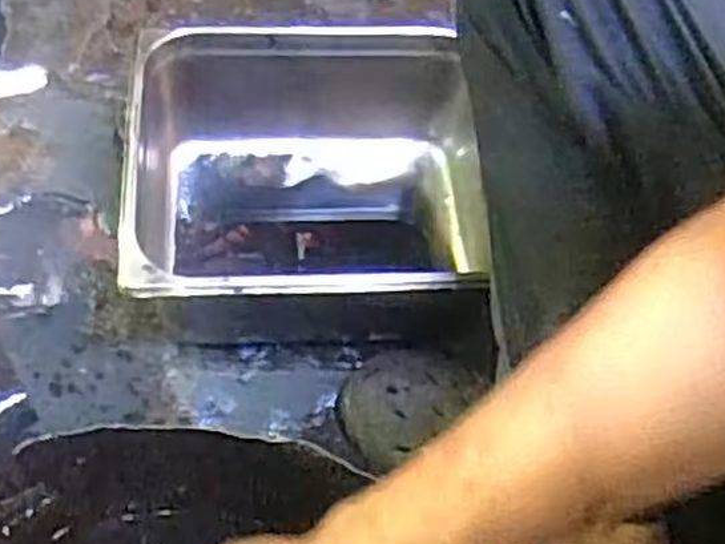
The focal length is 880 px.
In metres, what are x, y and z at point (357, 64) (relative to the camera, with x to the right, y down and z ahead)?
(-0.006, -0.194, 0.800)

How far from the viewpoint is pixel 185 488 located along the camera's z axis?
665 mm

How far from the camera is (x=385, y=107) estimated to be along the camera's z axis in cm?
85.0

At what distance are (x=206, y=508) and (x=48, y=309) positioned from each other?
23.8cm

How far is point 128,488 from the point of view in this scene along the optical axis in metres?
0.65

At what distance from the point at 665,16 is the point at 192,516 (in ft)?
1.53

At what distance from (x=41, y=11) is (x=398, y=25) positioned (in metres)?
0.45

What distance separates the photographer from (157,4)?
0.98 meters

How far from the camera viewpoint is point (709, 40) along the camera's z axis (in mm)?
457

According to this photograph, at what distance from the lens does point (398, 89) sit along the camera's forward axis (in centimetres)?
83.1

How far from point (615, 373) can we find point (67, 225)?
0.58 metres

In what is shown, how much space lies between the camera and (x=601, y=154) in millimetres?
489

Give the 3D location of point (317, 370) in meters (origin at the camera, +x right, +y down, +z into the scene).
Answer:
(-0.041, 0.082, 0.774)

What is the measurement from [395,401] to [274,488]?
116 mm

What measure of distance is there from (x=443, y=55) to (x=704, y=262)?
1.558ft

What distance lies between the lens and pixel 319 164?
0.87 meters

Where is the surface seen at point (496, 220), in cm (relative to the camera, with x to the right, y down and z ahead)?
(7.8, -3.3, 52.9)

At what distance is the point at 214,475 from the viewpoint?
26.60 inches
